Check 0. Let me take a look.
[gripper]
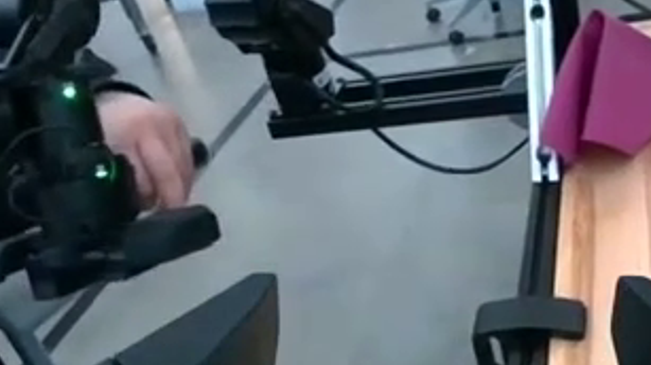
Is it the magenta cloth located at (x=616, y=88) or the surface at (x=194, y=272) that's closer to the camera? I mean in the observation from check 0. magenta cloth located at (x=616, y=88)
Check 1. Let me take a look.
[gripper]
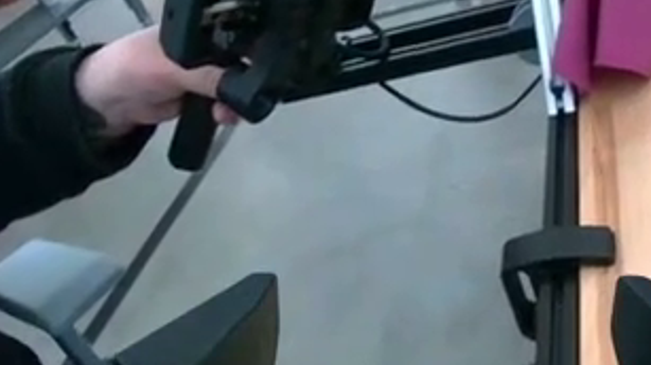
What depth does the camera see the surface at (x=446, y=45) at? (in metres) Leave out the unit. 0.60
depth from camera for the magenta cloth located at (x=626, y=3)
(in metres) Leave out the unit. 0.46
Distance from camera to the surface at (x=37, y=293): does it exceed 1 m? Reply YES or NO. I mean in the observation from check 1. NO
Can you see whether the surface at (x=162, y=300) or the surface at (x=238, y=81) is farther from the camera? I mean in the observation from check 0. surface at (x=238, y=81)
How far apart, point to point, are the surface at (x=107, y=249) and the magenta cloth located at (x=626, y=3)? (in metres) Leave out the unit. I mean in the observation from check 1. 2.14
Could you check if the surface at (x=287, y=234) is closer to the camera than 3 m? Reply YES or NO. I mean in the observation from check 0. YES
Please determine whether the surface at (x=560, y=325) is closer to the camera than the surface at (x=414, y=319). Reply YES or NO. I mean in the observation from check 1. YES
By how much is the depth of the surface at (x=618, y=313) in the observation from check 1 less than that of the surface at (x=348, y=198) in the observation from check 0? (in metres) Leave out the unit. 2.07
